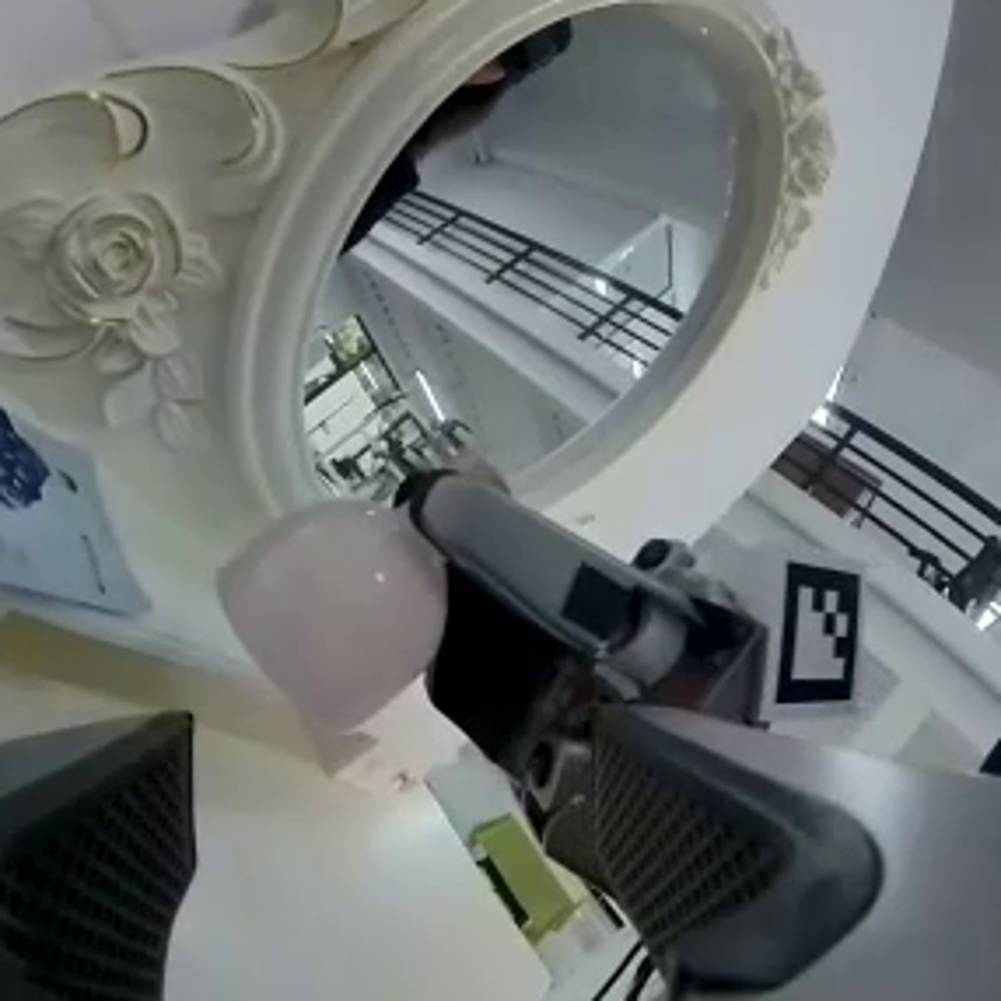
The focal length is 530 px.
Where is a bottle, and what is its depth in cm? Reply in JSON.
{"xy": [330, 621], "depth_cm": 15.8}
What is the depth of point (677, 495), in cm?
82.0
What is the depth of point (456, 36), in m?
0.244
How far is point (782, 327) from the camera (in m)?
0.681
